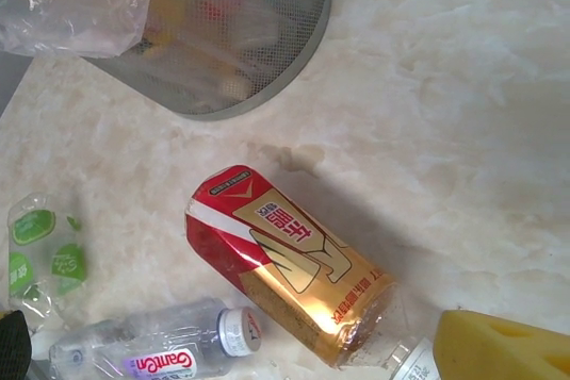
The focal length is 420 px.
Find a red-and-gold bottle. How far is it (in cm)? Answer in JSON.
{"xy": [298, 270], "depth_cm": 24.5}
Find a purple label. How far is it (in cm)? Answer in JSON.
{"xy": [150, 359], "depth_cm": 29.6}
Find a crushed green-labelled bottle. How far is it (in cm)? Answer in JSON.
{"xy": [43, 254], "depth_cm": 40.2}
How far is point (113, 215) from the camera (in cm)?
43.9
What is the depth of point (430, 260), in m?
0.271
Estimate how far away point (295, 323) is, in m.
0.247
